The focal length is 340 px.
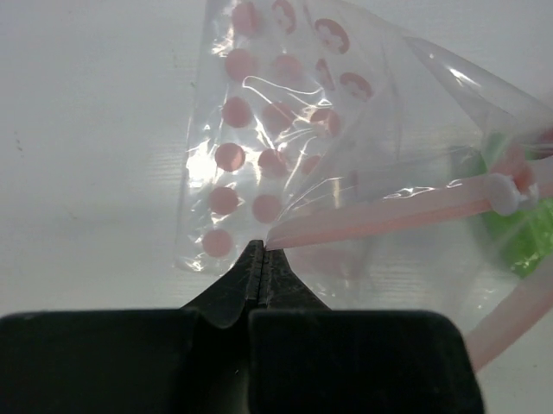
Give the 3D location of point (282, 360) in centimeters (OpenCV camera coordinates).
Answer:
(0.0, 1.4, 3.2)

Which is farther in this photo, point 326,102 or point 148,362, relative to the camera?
point 326,102

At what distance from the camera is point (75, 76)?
1.033 feet

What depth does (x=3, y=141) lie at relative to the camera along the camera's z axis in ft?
1.067

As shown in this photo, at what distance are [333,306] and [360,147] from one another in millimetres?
145

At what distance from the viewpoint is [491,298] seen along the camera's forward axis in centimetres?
29.6

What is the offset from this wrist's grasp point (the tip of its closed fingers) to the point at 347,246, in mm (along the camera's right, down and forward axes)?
(67, 15, 153)

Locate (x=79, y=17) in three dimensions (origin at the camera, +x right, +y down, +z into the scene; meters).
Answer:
(-0.186, -0.181, 0.311)

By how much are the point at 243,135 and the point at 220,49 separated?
7.9 cm

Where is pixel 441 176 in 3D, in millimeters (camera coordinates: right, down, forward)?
(142, -31, 293)

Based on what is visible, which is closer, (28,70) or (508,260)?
(508,260)

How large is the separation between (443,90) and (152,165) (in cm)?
26.8

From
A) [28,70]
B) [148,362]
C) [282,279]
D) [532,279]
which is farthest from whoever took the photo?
[28,70]

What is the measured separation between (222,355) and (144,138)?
0.301 meters

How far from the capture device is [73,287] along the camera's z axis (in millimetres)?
329

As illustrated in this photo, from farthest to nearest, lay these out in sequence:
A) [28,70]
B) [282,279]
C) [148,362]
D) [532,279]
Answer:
[28,70], [532,279], [282,279], [148,362]

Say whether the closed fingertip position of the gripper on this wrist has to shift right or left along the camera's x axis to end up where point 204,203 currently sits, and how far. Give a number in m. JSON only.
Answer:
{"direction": "left", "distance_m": 0.062}

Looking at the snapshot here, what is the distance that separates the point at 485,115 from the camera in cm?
28.5

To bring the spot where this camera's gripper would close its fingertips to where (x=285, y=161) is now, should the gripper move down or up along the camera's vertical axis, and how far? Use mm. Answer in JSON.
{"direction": "up", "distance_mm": 60}

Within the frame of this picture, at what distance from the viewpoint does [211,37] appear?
11.75 inches

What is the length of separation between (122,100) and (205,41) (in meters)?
0.094

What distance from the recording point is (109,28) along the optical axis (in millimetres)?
309

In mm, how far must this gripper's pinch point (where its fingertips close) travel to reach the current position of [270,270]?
42

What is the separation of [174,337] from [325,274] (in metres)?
0.279

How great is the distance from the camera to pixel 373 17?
11.34 inches

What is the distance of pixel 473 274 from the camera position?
0.296 m

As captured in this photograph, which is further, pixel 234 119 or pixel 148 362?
pixel 234 119
